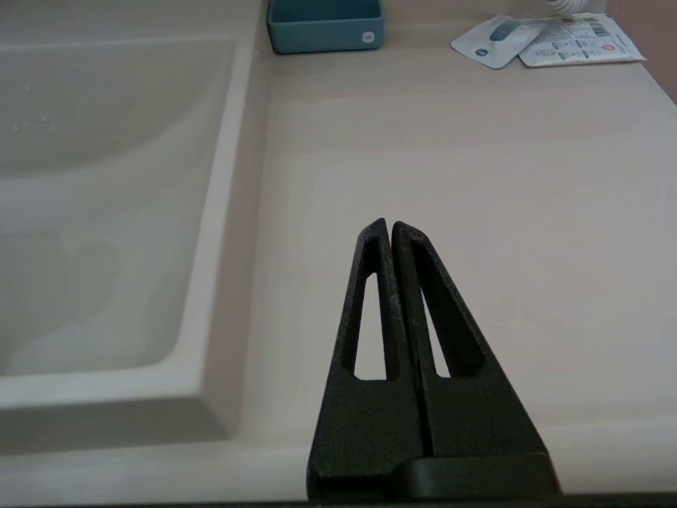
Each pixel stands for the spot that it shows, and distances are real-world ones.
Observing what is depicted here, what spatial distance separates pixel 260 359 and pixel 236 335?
2.2 cm

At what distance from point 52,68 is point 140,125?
0.083 meters

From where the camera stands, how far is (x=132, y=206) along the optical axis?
0.419 metres

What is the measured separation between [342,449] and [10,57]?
1.609 ft

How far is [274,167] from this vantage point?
0.377 meters

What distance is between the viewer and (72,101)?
1.415ft

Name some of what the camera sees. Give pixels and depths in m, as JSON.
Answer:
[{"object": "counter", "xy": [541, 212], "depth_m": 0.328}]

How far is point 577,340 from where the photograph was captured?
0.870 ft

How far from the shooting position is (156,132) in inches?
17.58

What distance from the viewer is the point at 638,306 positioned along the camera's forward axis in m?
0.276

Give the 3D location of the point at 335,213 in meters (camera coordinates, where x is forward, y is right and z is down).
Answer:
(0.342, -0.002, -0.030)

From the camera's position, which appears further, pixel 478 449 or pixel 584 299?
pixel 584 299

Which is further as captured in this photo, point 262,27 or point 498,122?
point 262,27

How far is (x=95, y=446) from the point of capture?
0.802ft

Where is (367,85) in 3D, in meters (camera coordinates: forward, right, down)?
(0.441, 0.028, -0.165)

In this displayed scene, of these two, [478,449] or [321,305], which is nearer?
[478,449]

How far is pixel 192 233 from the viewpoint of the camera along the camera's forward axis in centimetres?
33.0

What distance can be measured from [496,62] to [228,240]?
33.8cm
